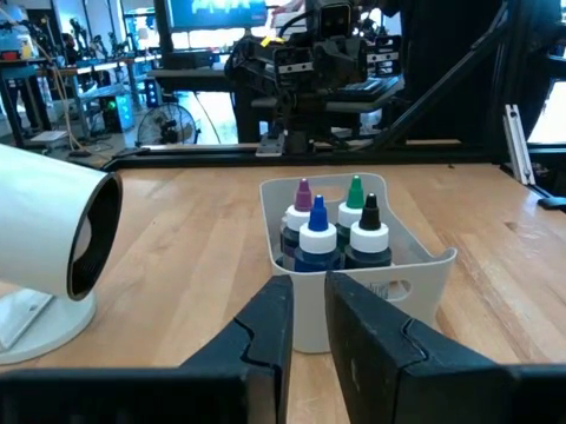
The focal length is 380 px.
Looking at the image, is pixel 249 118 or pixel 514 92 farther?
pixel 249 118

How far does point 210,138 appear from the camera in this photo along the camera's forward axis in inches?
130.05

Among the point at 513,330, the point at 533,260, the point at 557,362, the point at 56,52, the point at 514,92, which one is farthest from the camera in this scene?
the point at 56,52

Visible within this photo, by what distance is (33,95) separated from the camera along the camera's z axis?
3.711 m

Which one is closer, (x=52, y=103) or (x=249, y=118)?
(x=249, y=118)

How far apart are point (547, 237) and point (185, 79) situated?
1.064 metres

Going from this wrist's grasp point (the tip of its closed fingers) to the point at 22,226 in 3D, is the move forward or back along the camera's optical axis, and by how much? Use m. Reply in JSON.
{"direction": "forward", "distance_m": 0.147}

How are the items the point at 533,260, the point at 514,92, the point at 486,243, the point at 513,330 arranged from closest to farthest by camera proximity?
the point at 513,330 < the point at 533,260 < the point at 486,243 < the point at 514,92

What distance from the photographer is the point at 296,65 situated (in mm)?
568

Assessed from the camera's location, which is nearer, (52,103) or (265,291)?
(265,291)

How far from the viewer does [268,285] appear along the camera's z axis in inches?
3.69

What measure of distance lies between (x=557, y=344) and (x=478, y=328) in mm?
56

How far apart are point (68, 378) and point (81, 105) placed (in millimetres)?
4533

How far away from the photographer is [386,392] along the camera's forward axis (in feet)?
0.207

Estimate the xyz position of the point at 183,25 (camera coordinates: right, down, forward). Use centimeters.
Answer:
(-30.8, -57.6, 116.5)

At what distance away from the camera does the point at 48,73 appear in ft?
11.908

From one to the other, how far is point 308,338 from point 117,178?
20.9cm

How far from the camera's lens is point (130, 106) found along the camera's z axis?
4327mm

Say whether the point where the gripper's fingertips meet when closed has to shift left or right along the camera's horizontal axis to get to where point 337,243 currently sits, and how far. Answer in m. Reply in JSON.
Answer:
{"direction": "right", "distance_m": 0.040}

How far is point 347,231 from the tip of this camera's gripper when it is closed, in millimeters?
219

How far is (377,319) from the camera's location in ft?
0.243

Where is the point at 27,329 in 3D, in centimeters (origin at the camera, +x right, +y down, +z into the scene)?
(-22.4, 10.3, 32.2)

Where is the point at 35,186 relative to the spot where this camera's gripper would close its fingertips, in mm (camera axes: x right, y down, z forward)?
(-185, -39, 158)

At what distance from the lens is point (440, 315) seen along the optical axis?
342 millimetres

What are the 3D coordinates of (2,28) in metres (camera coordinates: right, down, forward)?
(-2.643, -1.732, 3.487)

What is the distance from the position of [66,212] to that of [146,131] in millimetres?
3364

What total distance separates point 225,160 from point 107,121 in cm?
406.8
